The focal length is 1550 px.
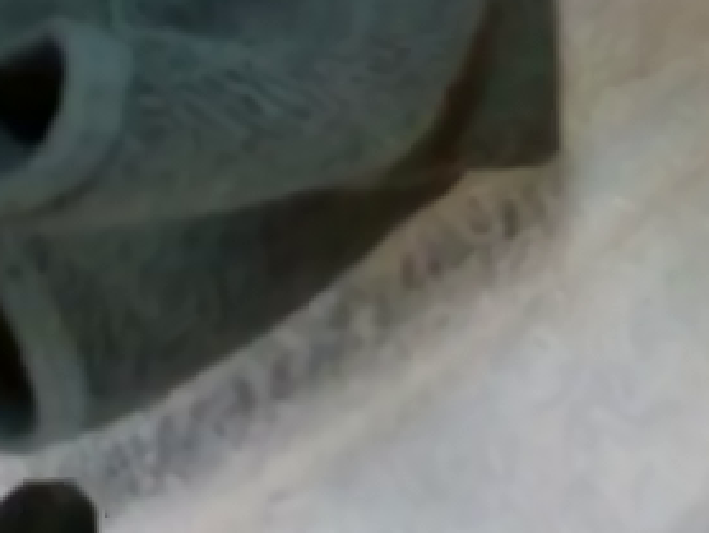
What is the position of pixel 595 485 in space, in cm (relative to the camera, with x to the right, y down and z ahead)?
(5.7, 5.2, 36.7)

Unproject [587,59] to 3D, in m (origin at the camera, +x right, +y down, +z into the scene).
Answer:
(0.056, -0.050, 0.370)

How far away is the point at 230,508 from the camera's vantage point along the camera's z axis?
282mm

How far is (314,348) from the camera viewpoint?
298 millimetres

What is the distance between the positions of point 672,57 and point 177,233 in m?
0.200

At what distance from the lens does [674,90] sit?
0.400m

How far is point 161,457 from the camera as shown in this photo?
271mm

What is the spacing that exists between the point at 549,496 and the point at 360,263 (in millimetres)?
81

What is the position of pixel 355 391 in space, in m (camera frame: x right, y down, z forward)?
(0.000, 0.024, 0.306)

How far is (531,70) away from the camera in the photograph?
1.114 feet

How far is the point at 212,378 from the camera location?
0.278m

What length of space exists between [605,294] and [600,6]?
71 mm

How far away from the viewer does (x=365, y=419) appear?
30.8 cm

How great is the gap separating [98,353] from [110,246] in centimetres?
1.5

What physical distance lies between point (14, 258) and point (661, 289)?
21.3cm

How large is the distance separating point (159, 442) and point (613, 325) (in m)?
0.142

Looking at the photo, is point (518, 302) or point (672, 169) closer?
point (518, 302)

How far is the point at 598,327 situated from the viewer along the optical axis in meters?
0.370

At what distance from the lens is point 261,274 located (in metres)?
0.259
